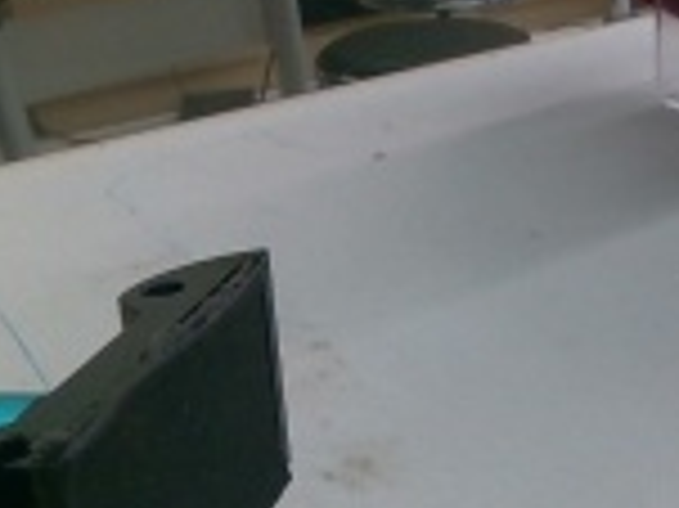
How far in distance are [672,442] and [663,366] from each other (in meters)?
0.031

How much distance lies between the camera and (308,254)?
12.53 inches

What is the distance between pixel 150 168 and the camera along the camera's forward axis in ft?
1.341

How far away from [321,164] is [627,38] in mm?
217

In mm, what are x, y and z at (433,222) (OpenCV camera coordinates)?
(32, -10, 327)

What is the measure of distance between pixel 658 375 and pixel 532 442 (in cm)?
4.0

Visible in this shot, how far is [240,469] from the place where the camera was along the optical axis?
0.311ft

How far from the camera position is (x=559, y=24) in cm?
294.7

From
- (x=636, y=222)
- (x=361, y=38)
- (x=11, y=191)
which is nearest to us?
(x=636, y=222)

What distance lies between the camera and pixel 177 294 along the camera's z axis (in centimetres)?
9.7

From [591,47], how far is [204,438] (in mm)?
454

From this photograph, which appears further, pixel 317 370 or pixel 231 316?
pixel 317 370

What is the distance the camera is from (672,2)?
388 mm

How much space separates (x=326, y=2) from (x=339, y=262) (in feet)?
7.741

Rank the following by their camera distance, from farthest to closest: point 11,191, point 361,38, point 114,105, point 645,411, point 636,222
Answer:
point 114,105
point 361,38
point 11,191
point 636,222
point 645,411

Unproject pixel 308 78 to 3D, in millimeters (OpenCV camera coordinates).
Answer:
(-56, -375, 2162)

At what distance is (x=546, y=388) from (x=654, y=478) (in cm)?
4.2

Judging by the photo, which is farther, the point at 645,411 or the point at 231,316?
the point at 645,411

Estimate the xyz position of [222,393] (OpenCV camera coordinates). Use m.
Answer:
(-0.010, 0.012, 0.092)

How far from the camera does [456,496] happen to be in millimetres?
199

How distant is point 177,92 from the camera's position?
2.637 m

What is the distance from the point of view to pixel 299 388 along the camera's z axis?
0.812 feet

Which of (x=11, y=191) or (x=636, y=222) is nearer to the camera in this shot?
(x=636, y=222)
